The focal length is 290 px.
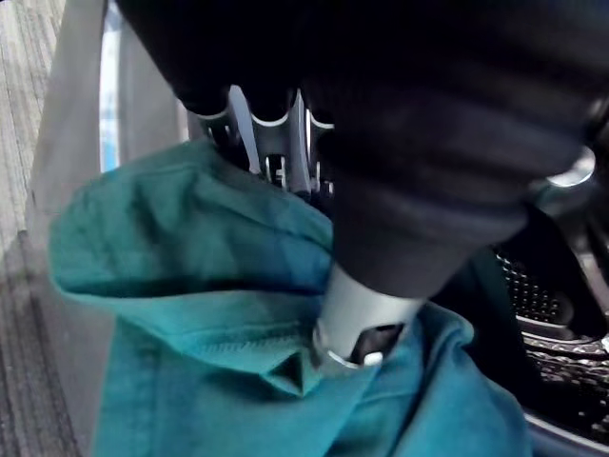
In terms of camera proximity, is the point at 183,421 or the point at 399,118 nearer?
the point at 399,118

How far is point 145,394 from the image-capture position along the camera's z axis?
98mm

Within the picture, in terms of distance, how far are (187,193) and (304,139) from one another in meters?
0.05

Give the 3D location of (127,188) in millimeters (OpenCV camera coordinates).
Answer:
(-72, -18, 113)

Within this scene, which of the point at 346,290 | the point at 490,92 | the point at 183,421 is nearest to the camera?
the point at 490,92

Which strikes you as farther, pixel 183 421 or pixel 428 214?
pixel 183 421

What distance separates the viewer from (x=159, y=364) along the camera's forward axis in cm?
10.5

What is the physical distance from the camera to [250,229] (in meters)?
0.11

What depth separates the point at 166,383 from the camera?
0.10 metres

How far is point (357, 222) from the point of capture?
61 mm

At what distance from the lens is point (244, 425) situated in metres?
0.09

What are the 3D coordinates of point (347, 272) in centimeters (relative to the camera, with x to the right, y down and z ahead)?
(0.9, 0.9, 7.1)

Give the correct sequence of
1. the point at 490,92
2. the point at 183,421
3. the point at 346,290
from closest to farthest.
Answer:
the point at 490,92, the point at 346,290, the point at 183,421

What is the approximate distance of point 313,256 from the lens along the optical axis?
108 millimetres

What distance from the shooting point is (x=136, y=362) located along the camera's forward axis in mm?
102

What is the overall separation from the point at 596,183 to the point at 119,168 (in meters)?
0.23

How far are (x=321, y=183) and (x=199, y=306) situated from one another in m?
0.07

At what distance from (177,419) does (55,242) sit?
0.08 meters

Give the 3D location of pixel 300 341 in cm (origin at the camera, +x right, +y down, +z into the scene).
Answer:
(-0.4, 3.5, 9.6)

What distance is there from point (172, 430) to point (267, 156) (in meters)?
0.10

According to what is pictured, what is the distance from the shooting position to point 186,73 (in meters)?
0.09

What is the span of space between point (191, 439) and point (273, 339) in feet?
0.13

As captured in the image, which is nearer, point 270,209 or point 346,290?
point 346,290
